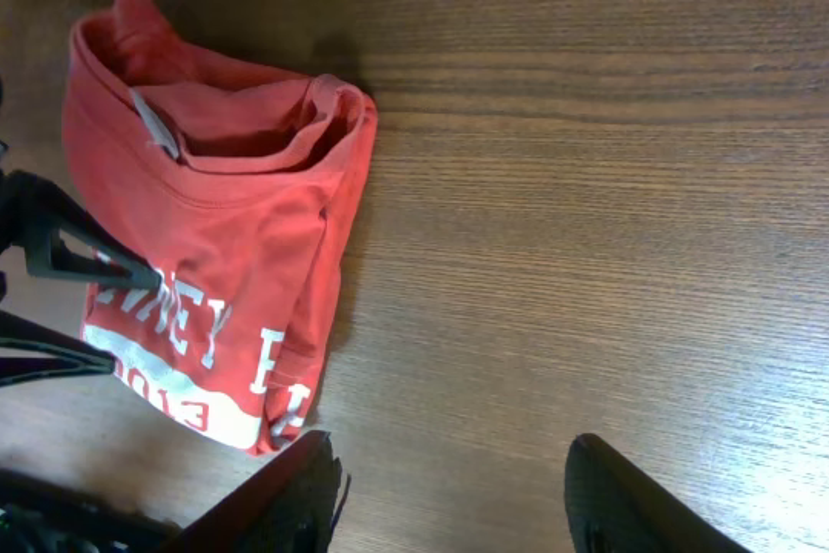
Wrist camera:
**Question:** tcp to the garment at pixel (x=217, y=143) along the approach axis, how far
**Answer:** Approximately 0.18 m.

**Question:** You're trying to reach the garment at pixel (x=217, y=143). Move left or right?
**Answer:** I'd say left.

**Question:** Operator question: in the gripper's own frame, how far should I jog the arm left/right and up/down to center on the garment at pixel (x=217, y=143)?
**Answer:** Shift 0.12 m left and 0.03 m up.

